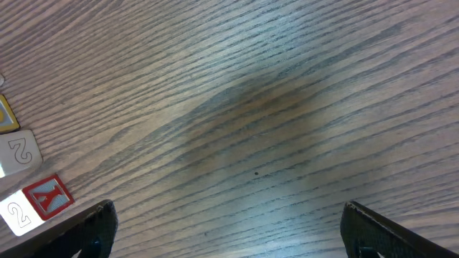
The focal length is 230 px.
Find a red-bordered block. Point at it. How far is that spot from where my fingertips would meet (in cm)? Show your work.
Where the fingertips would meet: pixel (226, 213), depth ≈ 9.5 cm
Red-bordered block: pixel (46, 193), depth ≈ 18.1 cm
Forward = object depth - fingertip depth = 18.1 - 9.5 = 8.6 cm
Right of the fingertips ≈ -14.2 cm
Down from the fingertips ≈ 1.7 cm
Total distance = sqrt(forward^2 + right^2 + down^2) = sqrt(8.6^2 + (-14.2)^2 + 1.7^2) = 16.7 cm
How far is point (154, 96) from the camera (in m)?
0.17
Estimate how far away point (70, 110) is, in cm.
18.2
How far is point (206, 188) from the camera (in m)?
0.17
